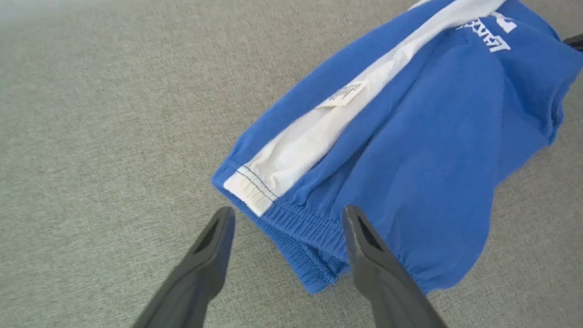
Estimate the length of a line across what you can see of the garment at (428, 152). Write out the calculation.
Actual span ≈ 15.3 cm
Opposite edges: (339, 51), (490, 222)
Span in pixels = sqrt((490 - 339)^2 + (222 - 51)^2) = 228 px
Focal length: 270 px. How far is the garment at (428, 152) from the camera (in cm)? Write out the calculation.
Distance from the camera = focal length * actual span / span in pixels = 270 * 15.3 / 228 = 18.1 cm
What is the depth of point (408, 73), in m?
0.202
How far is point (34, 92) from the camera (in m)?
0.187
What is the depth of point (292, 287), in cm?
17.6
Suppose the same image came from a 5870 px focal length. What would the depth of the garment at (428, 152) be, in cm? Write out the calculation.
Distance from the camera = focal length * actual span / span in pixels = 5870 * 15.3 / 228 = 393.9 cm
